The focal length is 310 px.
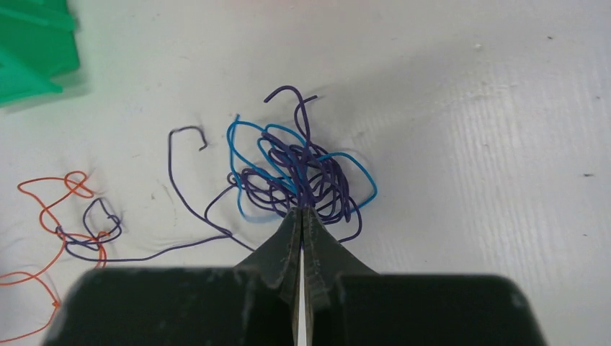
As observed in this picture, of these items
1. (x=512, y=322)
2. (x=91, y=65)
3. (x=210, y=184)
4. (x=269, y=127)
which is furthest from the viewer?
(x=91, y=65)

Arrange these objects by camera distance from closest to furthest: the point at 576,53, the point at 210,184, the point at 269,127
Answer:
1. the point at 576,53
2. the point at 269,127
3. the point at 210,184

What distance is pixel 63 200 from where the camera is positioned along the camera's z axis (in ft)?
0.958

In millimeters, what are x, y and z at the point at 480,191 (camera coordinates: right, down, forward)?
(99, 11, 170)

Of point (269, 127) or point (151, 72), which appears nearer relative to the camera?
point (269, 127)

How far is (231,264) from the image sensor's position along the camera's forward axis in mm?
238

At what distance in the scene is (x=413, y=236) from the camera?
18.6cm

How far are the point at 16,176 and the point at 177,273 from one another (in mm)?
389

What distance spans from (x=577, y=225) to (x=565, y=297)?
0.041 metres

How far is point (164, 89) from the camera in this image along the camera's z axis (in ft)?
0.768

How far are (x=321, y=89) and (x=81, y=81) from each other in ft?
0.695

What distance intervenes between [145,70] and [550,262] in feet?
0.960

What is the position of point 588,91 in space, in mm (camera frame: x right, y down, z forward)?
(138, -38, 147)

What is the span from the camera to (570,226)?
15.7 cm

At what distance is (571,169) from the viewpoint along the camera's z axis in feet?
0.504

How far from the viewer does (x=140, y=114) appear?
9.67 inches

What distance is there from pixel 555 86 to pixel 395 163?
86 mm

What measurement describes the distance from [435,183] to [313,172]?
0.239 feet

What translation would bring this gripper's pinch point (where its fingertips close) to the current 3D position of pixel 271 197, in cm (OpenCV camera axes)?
(-2.0, 0.0, 6.3)

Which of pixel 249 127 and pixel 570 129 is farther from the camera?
pixel 249 127

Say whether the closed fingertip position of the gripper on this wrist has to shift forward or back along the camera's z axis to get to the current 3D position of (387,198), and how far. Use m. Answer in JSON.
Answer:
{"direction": "forward", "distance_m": 0.039}

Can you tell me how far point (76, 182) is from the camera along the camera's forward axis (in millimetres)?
282

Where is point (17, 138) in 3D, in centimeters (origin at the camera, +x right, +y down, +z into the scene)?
(-27.6, -3.3, 30.1)

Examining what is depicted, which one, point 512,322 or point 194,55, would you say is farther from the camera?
point 194,55

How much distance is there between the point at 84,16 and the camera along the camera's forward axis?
0.821ft

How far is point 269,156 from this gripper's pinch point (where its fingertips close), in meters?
0.068

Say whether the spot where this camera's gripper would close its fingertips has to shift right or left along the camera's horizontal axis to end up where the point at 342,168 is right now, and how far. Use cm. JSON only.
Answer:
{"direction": "right", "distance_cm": 2.7}
